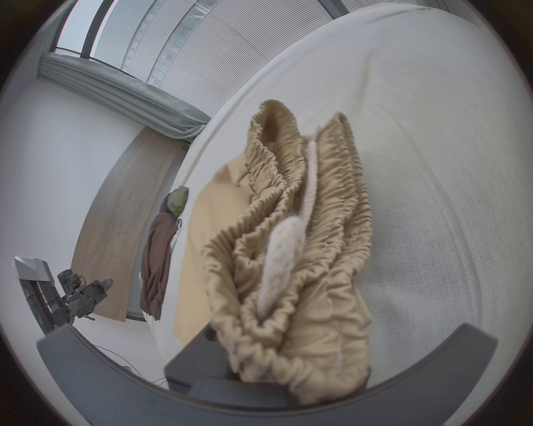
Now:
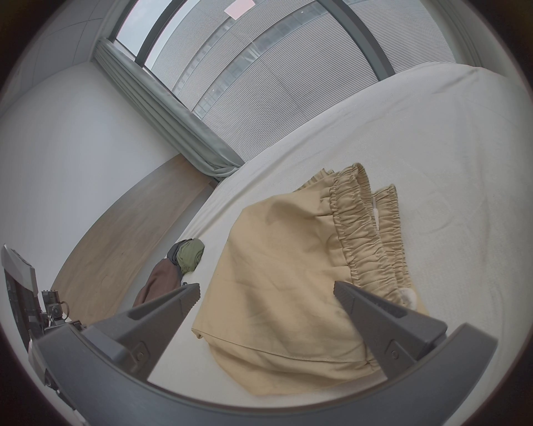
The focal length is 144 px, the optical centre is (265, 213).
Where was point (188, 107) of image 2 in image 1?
[142, 79]
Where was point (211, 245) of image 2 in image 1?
[193, 183]
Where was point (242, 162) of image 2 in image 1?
[208, 118]
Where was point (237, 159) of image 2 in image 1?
[203, 116]
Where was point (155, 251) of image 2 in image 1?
[148, 221]
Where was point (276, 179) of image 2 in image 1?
[236, 116]
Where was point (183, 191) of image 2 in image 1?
[159, 160]
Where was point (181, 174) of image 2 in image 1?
[153, 145]
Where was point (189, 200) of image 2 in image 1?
[167, 167]
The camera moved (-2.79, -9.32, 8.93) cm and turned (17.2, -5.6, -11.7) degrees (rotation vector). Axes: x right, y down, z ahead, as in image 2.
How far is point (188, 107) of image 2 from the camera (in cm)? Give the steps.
In image 1: (142, 79)
Lens distortion: too large to triangulate
Estimated depth: about 97.0 cm
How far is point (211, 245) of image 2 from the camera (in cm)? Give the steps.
In image 1: (193, 183)
Lens distortion: too large to triangulate
Estimated depth: about 39.2 cm
